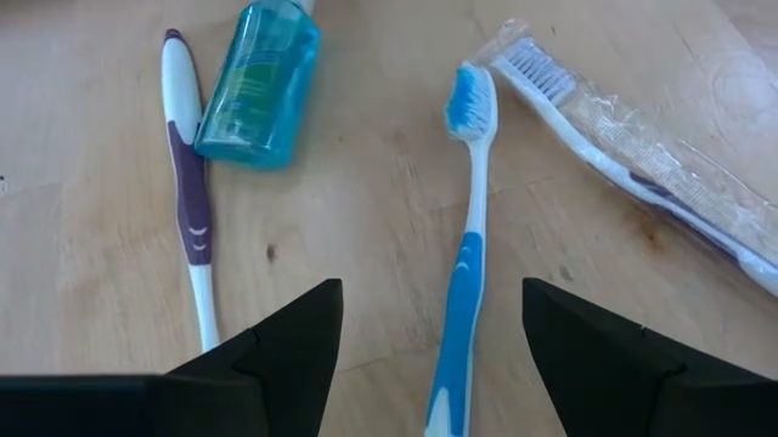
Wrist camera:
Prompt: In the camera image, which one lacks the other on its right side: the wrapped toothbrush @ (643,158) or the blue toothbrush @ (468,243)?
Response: the wrapped toothbrush

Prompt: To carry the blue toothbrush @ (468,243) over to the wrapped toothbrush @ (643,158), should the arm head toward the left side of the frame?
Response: no

